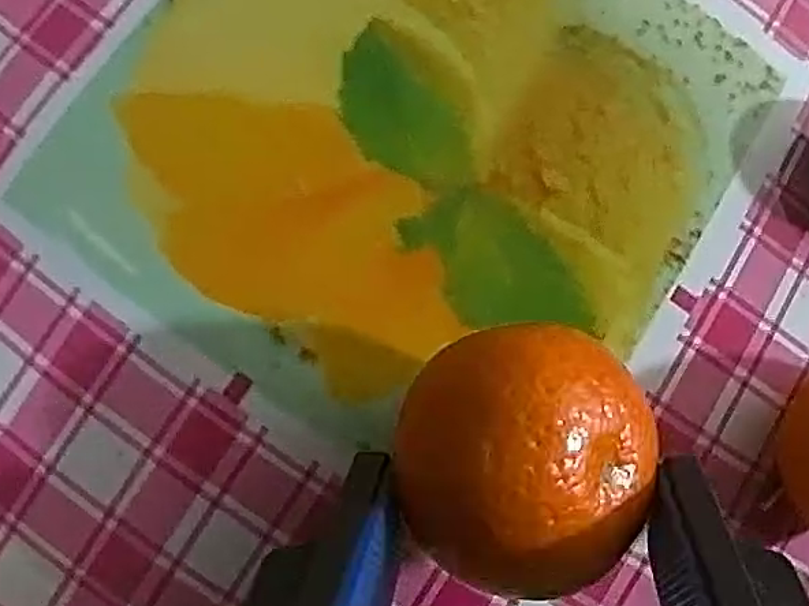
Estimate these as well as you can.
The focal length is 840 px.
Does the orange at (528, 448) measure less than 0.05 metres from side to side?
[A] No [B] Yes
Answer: B
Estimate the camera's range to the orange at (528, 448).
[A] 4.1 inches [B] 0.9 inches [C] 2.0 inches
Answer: A
